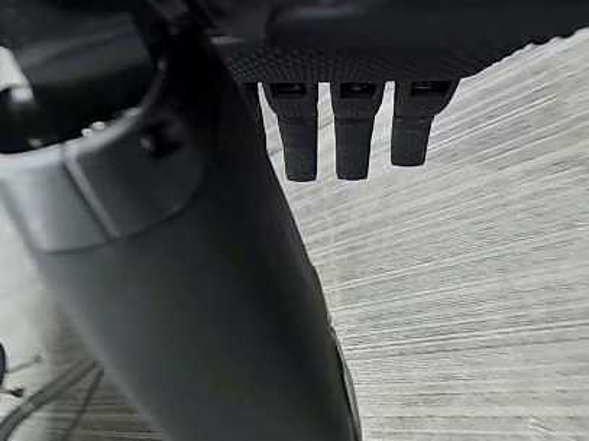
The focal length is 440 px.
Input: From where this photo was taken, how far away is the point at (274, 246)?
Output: About 65 millimeters
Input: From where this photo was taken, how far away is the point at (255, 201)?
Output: About 61 millimeters
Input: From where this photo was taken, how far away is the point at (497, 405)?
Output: About 622 millimeters
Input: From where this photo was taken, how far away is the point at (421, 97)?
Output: About 112 millimeters
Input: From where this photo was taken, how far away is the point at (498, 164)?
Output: About 662 millimeters
